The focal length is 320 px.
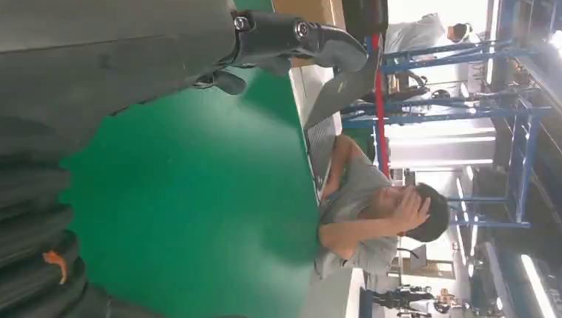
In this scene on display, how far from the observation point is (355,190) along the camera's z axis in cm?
103.6

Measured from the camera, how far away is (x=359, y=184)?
3.452 feet

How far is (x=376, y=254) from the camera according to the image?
984 millimetres

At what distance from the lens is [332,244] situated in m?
0.927

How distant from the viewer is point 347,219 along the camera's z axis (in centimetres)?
97.4

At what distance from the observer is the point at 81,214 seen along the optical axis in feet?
1.039
